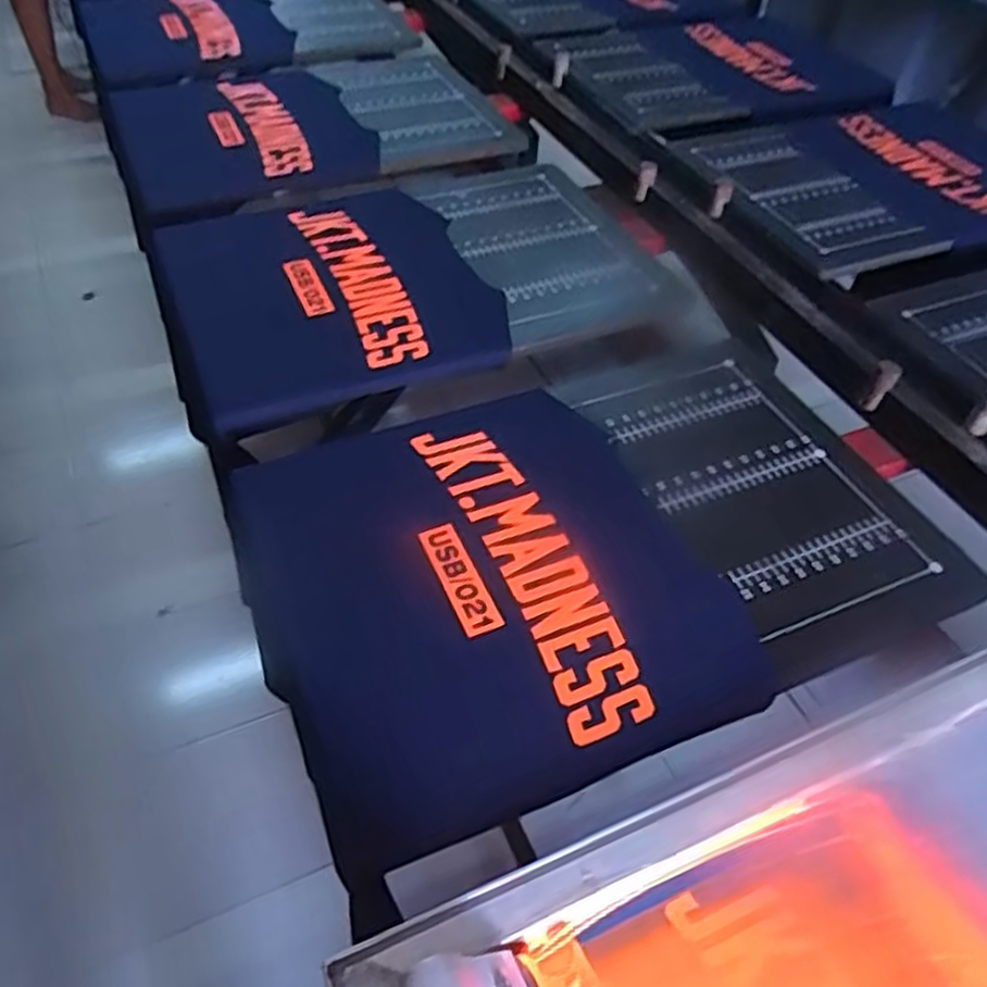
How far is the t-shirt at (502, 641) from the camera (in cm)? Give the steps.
Endpoints: (311, 776), (738, 596)
Actual span: about 41.4 cm
Span in pixels = sqrt((738 - 311)^2 + (776 - 596)^2) = 463 px
Focal length: about 790 px
Distance = focal length * actual span / span in pixels = 790 * 41.4 / 463 = 70.6 cm
